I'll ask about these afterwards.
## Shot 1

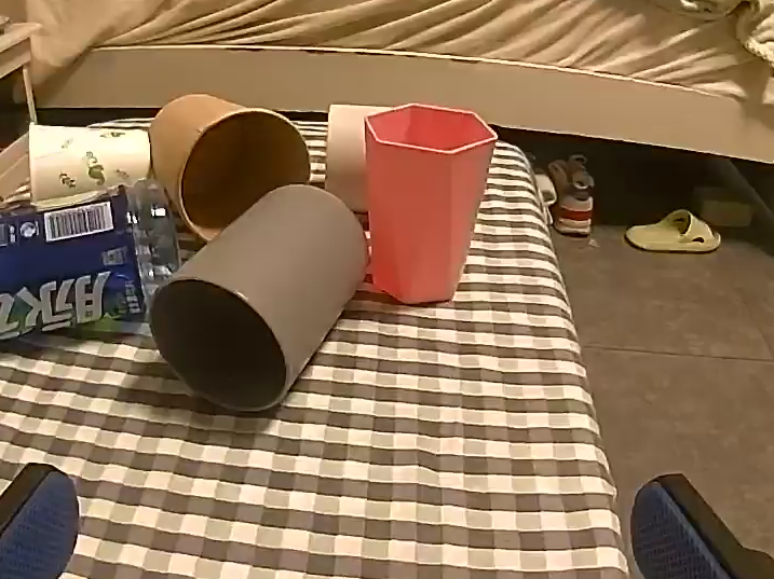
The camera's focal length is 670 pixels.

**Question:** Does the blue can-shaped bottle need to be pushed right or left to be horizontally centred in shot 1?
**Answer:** right

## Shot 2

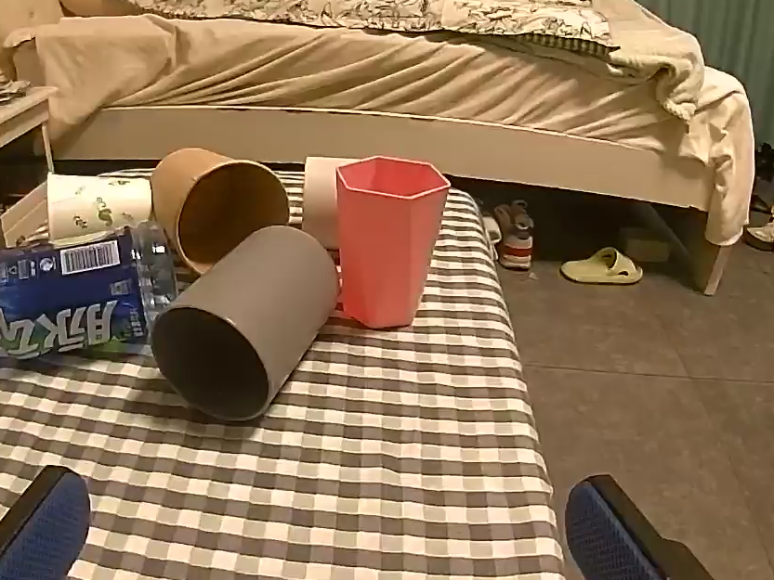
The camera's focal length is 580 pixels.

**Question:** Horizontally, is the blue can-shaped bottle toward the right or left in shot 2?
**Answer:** left

